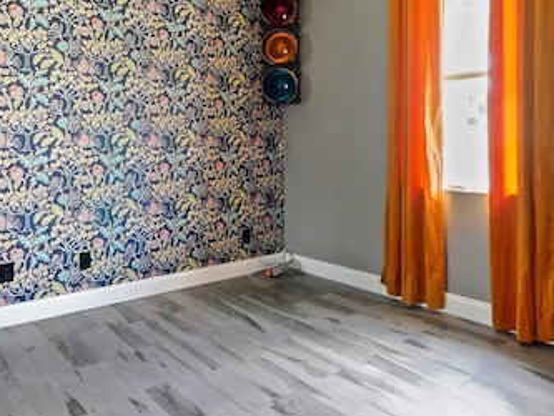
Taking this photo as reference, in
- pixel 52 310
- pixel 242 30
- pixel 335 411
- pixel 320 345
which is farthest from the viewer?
pixel 242 30

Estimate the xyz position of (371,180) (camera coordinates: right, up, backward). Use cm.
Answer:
(75, 23, -350)

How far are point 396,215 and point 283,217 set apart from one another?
135cm

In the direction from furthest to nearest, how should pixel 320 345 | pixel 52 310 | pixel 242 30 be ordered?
1. pixel 242 30
2. pixel 52 310
3. pixel 320 345

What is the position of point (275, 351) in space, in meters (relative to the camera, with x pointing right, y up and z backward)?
(-0.01, -0.78, -2.56)

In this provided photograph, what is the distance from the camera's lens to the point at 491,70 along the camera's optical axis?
101 inches

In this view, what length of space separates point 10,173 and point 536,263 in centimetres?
324

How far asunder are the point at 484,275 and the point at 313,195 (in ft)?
5.23

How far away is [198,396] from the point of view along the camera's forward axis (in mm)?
2124

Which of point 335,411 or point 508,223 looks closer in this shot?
point 335,411

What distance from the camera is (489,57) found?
2.57 m

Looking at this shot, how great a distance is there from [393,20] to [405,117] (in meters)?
0.71

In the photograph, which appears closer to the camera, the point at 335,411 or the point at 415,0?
the point at 335,411

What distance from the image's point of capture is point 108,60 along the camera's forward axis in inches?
125

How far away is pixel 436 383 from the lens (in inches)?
86.8

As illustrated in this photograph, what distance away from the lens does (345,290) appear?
3629 mm

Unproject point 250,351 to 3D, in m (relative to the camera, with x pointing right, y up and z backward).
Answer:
(-0.14, -0.78, -2.57)

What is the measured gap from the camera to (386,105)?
130 inches

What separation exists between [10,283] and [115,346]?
90 cm

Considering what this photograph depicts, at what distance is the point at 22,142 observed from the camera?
2.90 metres

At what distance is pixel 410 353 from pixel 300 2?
10.0ft

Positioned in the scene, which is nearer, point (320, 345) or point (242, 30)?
point (320, 345)

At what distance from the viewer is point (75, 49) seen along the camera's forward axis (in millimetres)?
3013
